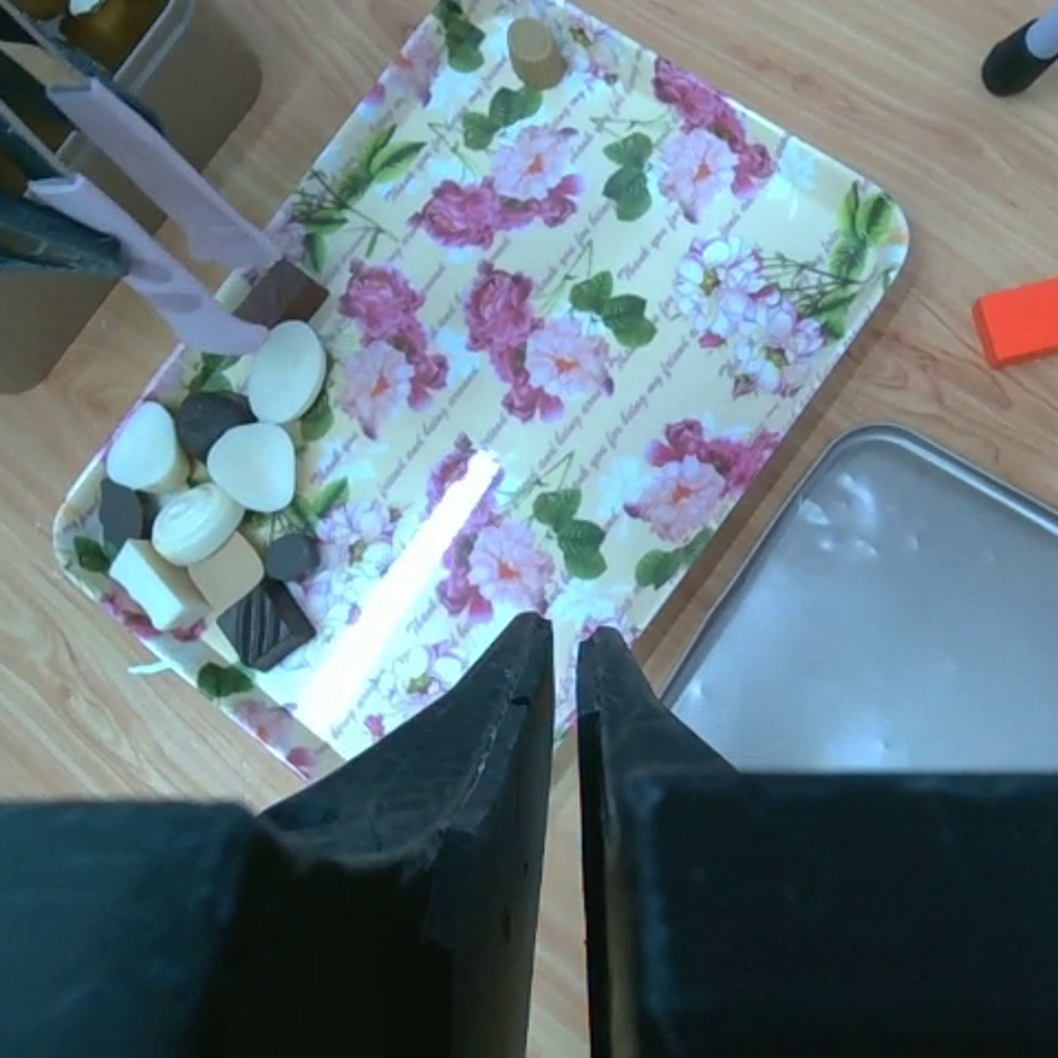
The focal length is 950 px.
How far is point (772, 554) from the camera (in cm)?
34.1
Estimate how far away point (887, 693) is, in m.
0.330
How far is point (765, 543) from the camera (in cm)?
34.2
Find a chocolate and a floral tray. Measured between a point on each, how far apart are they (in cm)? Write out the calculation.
Chocolate: at (263, 627), depth: about 34.8 cm
Floral tray: at (600, 263), depth: about 36.4 cm
Offset across the image: about 18.6 cm
Depth offset = 36.4 - 34.8 = 1.6 cm
Distance = sqrt(offset across the image^2 + depth offset^2) = sqrt(18.6^2 + 1.6^2) = 18.7 cm
